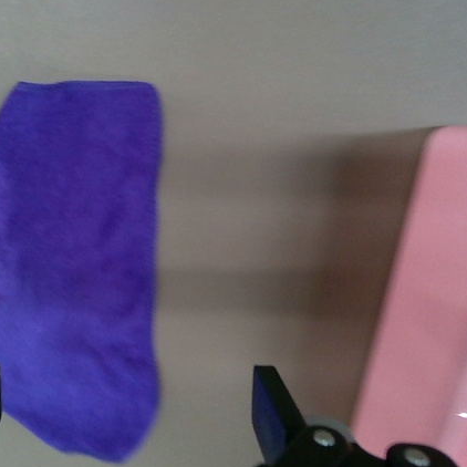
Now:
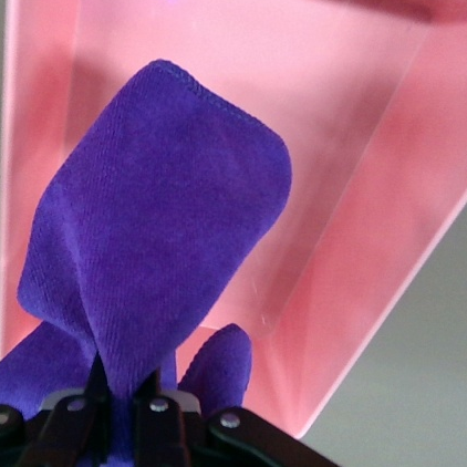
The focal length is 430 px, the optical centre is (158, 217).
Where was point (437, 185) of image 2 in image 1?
out of view
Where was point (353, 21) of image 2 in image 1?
out of view
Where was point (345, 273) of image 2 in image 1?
out of view
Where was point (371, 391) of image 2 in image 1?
out of view
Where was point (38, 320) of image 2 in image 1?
out of view
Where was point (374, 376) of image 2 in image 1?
out of view
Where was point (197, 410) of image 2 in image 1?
on the gripper
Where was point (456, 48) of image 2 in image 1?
out of view
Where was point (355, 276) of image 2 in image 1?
out of view
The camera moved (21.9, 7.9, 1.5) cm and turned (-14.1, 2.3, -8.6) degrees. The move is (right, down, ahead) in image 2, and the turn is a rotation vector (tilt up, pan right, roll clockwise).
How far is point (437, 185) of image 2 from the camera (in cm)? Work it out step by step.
In image 1: out of view, so can't triangulate
Estimated depth: about 23.3 cm
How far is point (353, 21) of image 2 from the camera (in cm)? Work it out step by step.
In image 1: out of view, so can't triangulate
Estimated depth: about 26.8 cm
